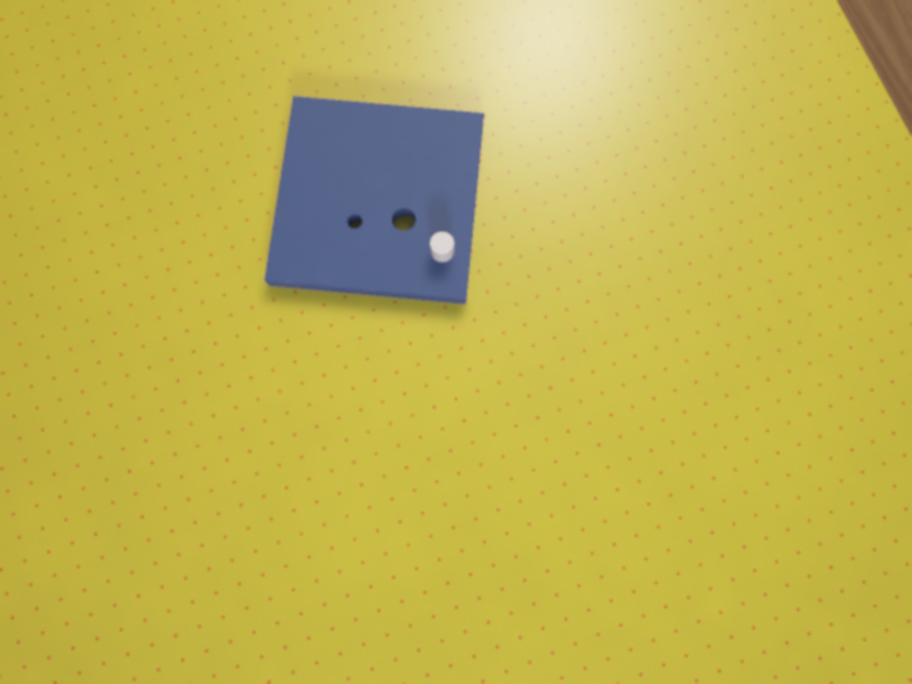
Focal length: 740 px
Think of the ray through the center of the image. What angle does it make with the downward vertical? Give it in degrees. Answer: 12
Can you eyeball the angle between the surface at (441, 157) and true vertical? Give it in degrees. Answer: 90
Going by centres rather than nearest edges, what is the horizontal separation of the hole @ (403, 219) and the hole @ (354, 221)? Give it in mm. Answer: 24
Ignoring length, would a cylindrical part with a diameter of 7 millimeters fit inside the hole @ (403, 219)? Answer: yes
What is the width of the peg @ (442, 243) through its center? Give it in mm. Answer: 11
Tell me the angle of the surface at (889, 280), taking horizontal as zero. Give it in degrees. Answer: 0
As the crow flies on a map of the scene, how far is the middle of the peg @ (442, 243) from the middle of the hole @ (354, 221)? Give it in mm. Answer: 45
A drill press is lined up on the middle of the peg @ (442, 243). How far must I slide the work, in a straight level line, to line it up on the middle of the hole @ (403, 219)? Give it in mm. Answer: 25
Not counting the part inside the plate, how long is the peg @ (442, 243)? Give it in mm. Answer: 12
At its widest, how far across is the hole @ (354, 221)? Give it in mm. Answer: 8
